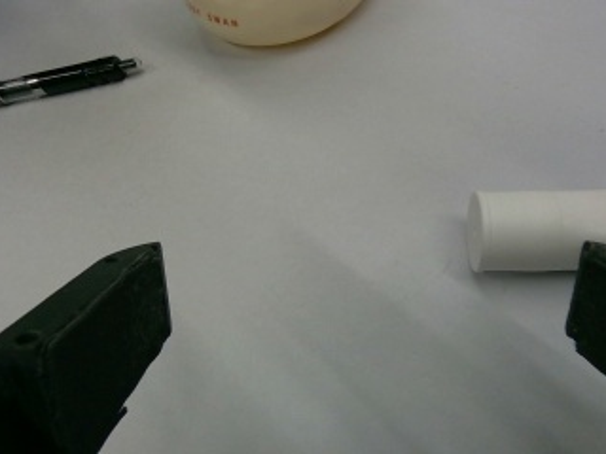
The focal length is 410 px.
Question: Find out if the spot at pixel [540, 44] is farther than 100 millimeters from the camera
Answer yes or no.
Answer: yes

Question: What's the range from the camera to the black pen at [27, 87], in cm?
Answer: 22.4 centimeters

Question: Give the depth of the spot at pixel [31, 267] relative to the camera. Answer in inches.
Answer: 6.7 inches

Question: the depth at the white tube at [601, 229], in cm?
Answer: 10.6 centimeters

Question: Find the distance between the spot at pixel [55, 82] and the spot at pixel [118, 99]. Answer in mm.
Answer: 38 millimeters

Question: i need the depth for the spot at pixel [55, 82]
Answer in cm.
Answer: 22.2 centimeters

